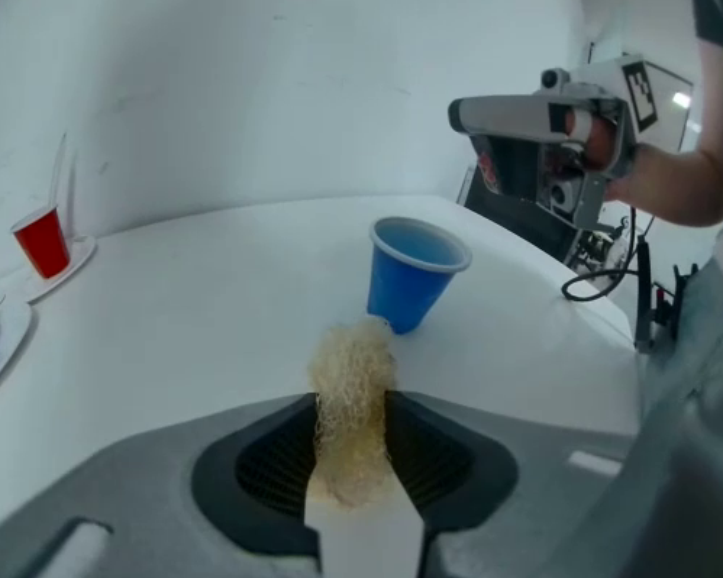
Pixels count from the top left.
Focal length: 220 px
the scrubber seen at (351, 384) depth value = 8 cm
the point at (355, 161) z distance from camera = 43 cm
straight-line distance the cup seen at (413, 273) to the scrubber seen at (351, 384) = 8 cm
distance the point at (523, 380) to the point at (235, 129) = 49 cm
